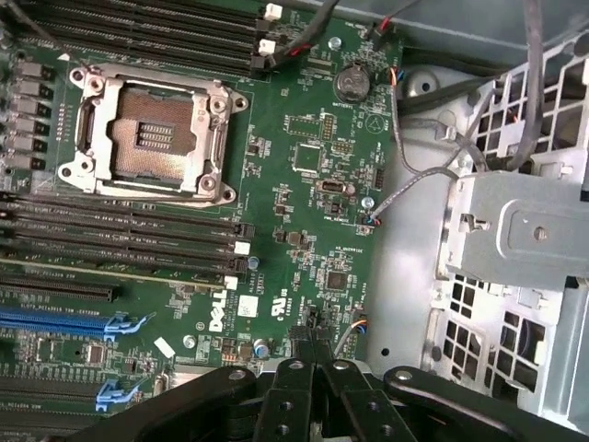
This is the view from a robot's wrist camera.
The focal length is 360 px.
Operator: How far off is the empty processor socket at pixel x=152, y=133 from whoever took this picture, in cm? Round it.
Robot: Estimated at 21cm.
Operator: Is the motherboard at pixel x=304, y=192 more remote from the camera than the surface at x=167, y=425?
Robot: Yes.
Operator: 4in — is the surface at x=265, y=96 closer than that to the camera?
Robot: No.
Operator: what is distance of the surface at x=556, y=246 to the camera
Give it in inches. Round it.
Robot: Maybe 6in.
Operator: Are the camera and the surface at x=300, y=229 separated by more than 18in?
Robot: No.
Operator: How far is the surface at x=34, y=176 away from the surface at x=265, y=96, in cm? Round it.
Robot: The distance is about 14cm.
